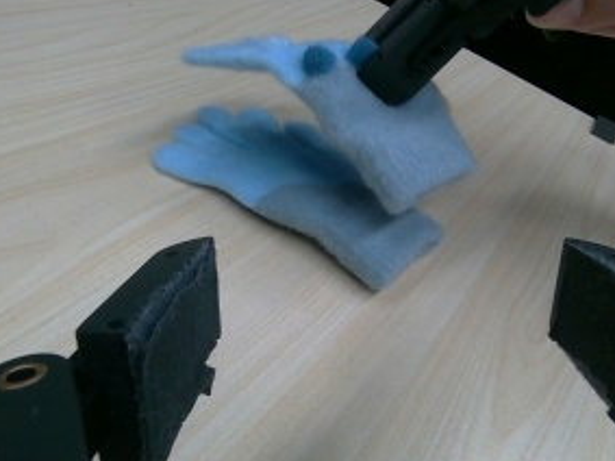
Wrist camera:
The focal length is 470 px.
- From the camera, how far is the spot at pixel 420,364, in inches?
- 6.9 inches
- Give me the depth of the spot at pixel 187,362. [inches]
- 3.2 inches
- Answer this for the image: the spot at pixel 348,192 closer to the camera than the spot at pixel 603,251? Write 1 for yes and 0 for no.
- 0
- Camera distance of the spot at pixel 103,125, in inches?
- 9.2 inches
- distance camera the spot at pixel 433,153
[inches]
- 7.2 inches
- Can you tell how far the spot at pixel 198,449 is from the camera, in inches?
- 5.4 inches
